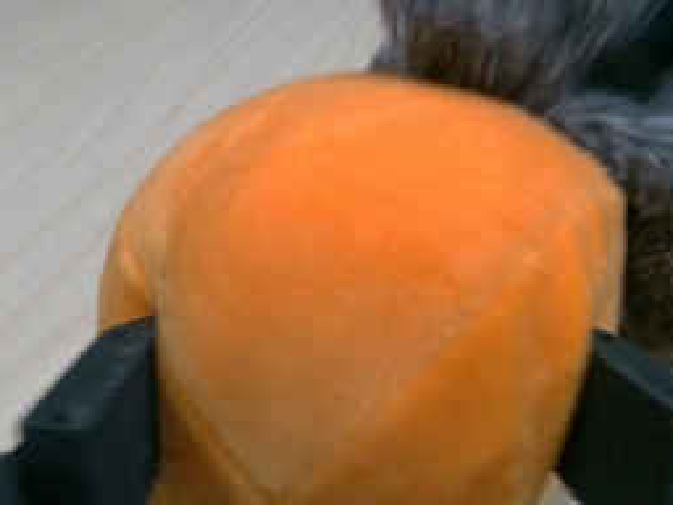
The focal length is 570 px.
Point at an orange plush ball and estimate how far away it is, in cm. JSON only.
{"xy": [366, 253], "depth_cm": 7.7}
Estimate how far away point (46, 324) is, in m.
0.23
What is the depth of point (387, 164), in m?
0.08
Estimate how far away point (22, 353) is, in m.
0.23
